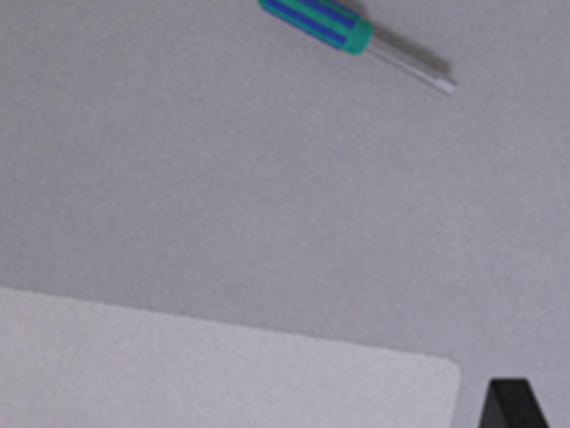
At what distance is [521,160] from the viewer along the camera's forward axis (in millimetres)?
411

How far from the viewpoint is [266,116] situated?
418mm

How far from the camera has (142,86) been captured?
0.419 meters

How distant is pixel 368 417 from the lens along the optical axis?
1.599 feet

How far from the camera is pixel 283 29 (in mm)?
398

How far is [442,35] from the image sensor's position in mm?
390

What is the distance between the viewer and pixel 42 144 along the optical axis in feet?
1.446

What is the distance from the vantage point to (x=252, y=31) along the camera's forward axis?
40.0cm

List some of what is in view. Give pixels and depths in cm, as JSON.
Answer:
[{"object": "screwdriver", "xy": [339, 27], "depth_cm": 37.6}]
